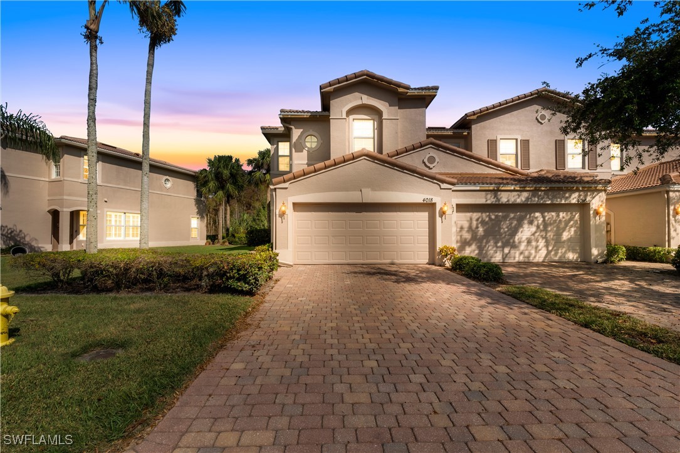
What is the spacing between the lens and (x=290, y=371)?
3586mm

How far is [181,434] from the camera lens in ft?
8.35

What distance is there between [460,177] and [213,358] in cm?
1324

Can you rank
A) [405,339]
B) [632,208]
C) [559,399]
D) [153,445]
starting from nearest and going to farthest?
[153,445] < [559,399] < [405,339] < [632,208]

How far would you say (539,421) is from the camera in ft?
8.86

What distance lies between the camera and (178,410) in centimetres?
285

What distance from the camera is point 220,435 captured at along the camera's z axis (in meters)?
2.53

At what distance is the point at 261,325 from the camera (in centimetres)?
521

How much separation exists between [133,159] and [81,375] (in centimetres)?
2261

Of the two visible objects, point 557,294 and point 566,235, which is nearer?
point 557,294

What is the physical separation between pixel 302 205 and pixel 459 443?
10.5 m

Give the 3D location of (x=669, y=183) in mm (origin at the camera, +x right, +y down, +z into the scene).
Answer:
(13833, -1792, 13172)

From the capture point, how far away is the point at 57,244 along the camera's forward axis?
64.4 feet

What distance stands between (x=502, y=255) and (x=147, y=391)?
12.9m

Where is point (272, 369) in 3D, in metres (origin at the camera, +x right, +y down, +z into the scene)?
(-0.78, 1.66, 3.62)

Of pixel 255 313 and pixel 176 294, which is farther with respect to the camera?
pixel 176 294

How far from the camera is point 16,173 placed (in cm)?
1778

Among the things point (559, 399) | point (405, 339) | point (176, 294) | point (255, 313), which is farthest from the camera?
point (176, 294)

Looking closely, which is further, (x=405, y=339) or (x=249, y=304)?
(x=249, y=304)

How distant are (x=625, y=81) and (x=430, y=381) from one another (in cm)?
1031

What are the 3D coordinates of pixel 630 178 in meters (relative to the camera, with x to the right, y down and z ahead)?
(14.85, -2.44, 16.03)

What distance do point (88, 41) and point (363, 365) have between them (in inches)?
575

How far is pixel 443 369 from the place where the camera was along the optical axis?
11.9ft
